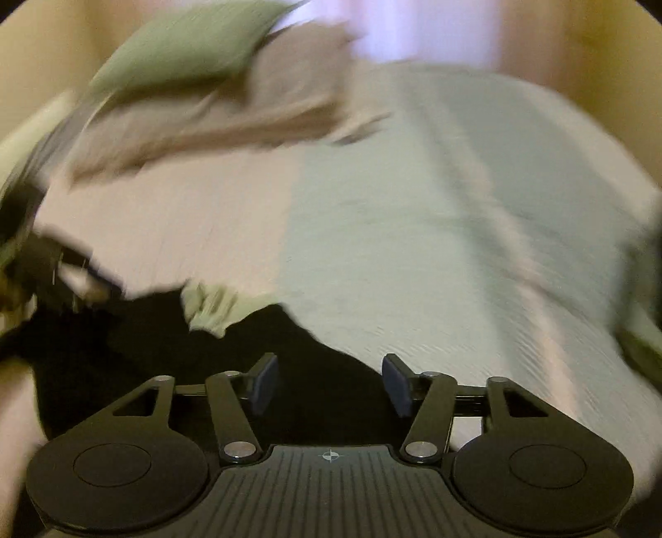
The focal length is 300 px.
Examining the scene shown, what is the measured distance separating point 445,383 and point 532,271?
0.262 meters

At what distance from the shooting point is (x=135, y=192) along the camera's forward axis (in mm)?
432

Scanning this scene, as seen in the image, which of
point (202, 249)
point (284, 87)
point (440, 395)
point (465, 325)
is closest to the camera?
point (440, 395)

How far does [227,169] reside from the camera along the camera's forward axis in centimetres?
43.2

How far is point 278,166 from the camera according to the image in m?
0.417

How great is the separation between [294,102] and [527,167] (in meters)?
0.399

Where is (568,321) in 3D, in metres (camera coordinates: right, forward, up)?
(0.246, 0.225, -0.034)

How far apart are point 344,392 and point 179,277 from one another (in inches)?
8.69

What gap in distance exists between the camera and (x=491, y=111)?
511mm

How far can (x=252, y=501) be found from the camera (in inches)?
1.67

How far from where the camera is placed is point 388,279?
0.919 ft

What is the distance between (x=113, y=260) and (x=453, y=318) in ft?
1.344

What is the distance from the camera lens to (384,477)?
49 mm

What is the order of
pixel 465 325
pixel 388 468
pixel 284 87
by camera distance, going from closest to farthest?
1. pixel 388 468
2. pixel 465 325
3. pixel 284 87

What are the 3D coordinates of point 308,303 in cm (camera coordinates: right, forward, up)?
(-1.1, 27.4, -1.5)

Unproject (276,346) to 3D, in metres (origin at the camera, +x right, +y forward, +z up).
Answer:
(-0.032, 0.214, -0.043)

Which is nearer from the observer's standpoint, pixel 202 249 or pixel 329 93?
pixel 202 249

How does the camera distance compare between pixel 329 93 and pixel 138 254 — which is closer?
pixel 138 254

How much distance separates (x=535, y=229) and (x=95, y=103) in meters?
0.841

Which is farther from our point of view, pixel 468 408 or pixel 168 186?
pixel 168 186

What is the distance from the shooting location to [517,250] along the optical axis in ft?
0.931

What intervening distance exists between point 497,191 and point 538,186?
0.302ft

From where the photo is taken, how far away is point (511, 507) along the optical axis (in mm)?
35
